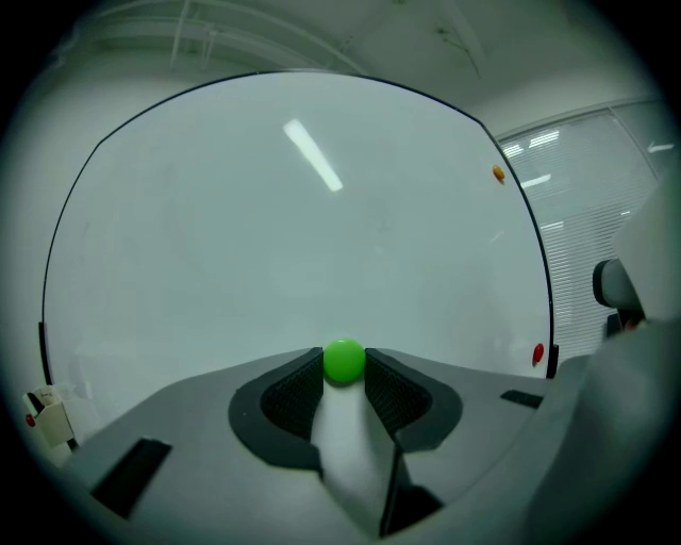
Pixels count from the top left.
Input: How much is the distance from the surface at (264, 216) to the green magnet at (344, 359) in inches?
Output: 5 in
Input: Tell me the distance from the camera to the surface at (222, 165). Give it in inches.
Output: 5 in
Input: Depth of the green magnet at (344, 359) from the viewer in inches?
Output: 4 in
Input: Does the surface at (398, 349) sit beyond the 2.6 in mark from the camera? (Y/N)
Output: Y
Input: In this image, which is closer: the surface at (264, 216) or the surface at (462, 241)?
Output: The surface at (264, 216)
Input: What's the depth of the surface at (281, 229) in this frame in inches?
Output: 5 in
